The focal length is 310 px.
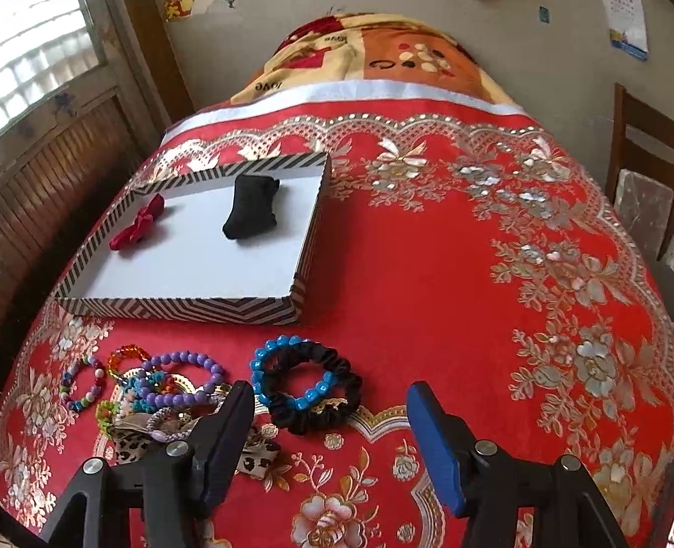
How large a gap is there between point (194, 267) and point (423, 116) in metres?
0.386

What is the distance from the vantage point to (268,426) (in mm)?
183

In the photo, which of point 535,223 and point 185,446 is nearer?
point 185,446

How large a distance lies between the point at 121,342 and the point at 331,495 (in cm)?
24.6

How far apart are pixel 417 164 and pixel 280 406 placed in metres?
0.337

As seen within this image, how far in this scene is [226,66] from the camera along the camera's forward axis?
0.697 meters

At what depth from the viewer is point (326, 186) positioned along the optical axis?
337 millimetres

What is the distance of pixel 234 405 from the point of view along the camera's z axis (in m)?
0.090

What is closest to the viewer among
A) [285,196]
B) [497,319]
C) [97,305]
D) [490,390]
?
[490,390]

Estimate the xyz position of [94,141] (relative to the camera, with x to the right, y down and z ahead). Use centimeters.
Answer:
(-56.2, -33.7, 50.7)

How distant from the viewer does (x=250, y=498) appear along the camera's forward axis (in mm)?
149

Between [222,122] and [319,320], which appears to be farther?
[222,122]

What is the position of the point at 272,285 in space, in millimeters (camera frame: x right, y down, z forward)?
(-56, 10, 265)

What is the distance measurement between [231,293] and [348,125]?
1.031 ft

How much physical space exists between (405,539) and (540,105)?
0.956 metres

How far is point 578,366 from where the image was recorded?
17.5cm

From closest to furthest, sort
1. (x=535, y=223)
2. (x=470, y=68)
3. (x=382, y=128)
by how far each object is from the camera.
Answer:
(x=535, y=223), (x=382, y=128), (x=470, y=68)

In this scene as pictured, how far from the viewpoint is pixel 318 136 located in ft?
1.411

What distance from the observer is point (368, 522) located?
0.440 feet

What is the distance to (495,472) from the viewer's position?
0.193 feet

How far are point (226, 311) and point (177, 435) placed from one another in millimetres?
101

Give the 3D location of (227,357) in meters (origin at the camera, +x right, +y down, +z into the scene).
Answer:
(-0.086, 0.064, 0.223)

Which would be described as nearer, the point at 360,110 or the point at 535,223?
the point at 535,223
